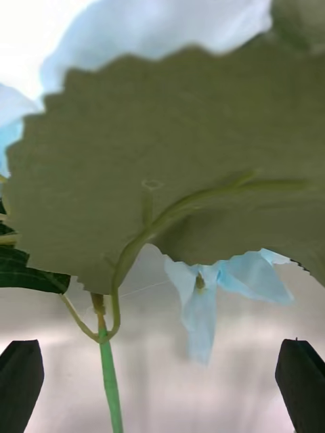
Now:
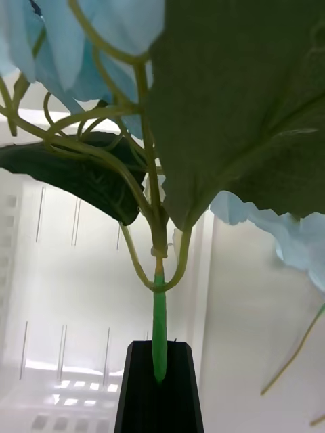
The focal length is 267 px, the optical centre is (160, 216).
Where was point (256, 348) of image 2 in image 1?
out of view
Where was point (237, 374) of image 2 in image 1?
out of view
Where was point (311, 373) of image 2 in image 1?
out of view
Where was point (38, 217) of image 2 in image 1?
out of view
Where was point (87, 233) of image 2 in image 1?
out of view
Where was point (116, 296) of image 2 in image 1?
out of view
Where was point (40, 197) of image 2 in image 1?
out of view
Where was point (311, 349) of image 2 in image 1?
out of view
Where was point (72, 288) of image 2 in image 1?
out of view
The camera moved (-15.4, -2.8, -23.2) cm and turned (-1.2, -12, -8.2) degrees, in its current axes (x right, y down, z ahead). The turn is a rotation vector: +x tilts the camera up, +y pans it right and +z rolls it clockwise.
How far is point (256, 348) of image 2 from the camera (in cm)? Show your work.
In image 1: out of view, so can't triangulate
Depth ≈ 36.5 cm
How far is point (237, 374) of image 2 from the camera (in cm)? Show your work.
In image 1: out of view, so can't triangulate
Depth ≈ 36.1 cm
